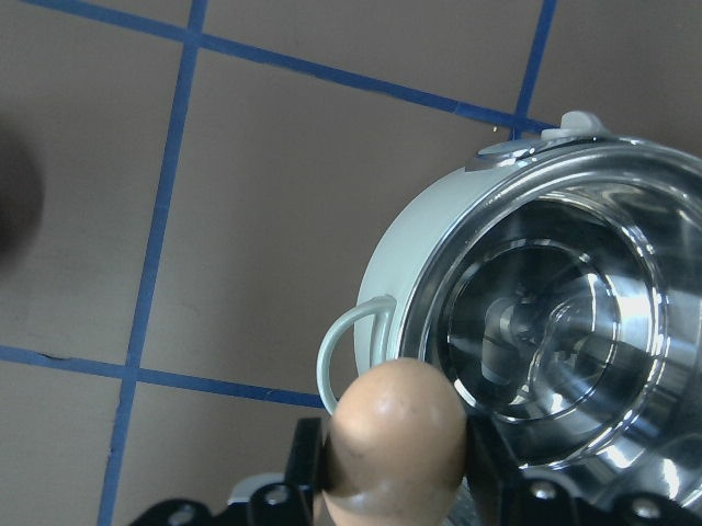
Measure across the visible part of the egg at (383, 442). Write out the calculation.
True span ≈ 3.9 cm
Edges: (326, 442), (465, 442)
Span in the image = 465 - 326 = 139 px
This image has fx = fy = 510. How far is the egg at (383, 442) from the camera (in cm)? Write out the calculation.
Distance = focal length * true span / span in the image = 510 * 3.9 / 139 = 14.3 cm
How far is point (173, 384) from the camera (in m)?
0.369
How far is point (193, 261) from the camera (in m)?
0.363
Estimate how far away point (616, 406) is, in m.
0.364
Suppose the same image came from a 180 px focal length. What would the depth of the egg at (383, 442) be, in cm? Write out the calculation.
Distance = focal length * true span / span in the image = 180 * 3.9 / 139 = 5.1 cm
